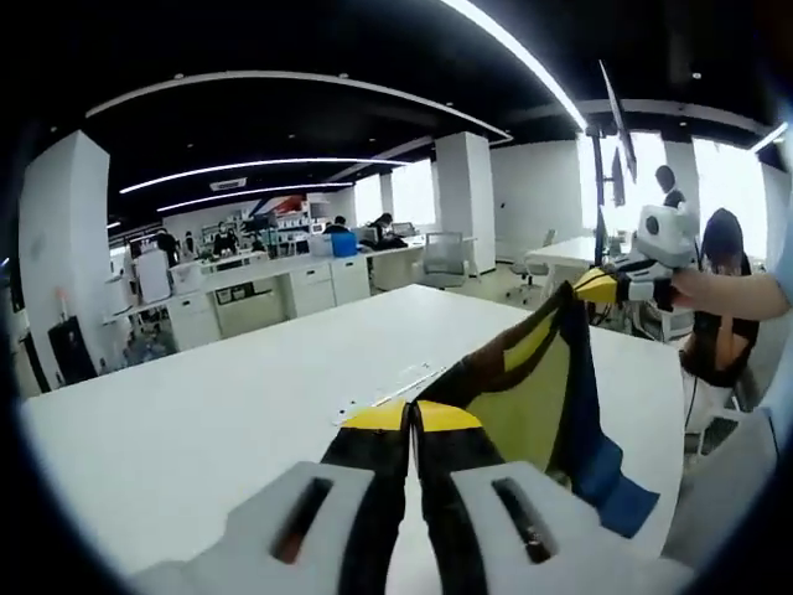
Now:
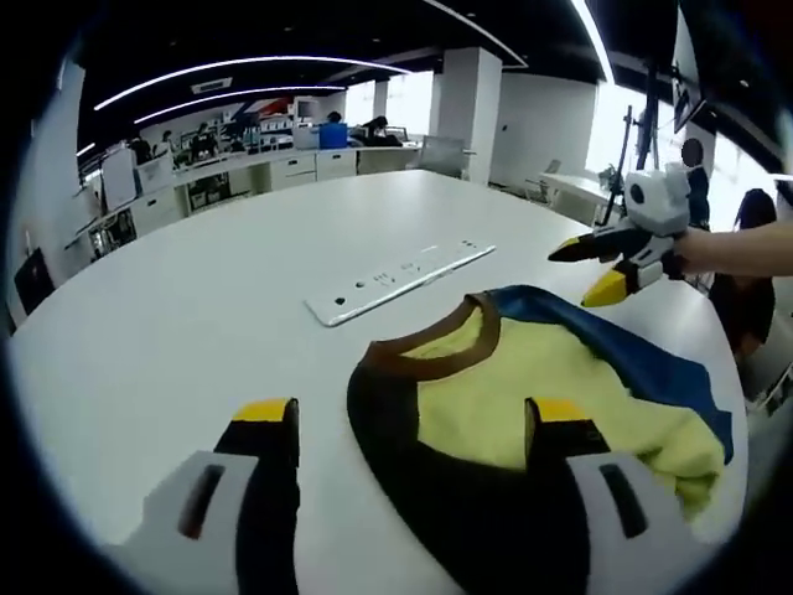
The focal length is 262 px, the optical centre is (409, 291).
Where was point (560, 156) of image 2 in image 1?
[556, 223]
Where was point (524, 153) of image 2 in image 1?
[524, 226]
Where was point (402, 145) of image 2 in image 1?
[407, 245]
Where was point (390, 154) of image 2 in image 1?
[398, 255]
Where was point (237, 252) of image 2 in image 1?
[278, 378]
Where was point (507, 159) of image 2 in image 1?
[509, 236]
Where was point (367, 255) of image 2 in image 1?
[360, 383]
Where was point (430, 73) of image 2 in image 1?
[427, 161]
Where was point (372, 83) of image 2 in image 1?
[376, 177]
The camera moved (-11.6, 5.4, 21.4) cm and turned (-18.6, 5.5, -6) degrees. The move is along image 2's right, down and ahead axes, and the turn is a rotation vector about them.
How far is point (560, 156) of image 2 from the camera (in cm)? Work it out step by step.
In image 1: (556, 223)
Lens distortion: too large to triangulate
Depth by eye: about 355.5 cm
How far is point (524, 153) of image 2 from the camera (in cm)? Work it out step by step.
In image 1: (524, 226)
Lens distortion: too large to triangulate
Depth by eye: about 396.2 cm
